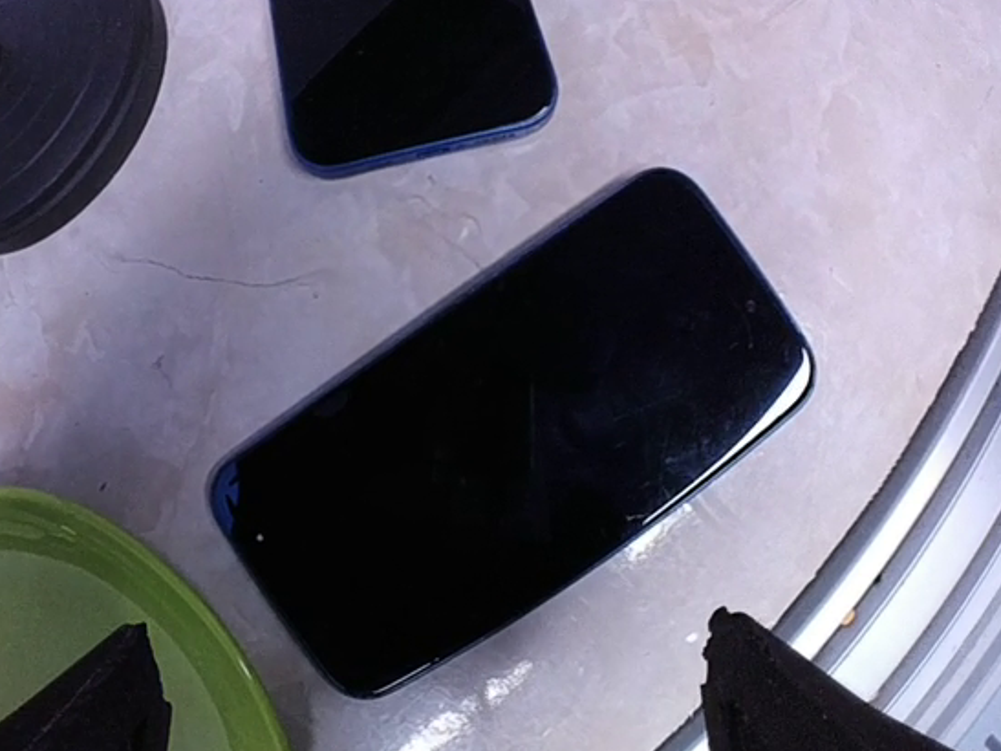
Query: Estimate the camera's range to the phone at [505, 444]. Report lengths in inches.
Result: approx. 6 inches
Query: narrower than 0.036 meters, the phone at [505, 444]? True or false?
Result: false
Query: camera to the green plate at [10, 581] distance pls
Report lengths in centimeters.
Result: approx. 16 centimeters
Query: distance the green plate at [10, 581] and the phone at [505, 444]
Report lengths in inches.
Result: approx. 6 inches
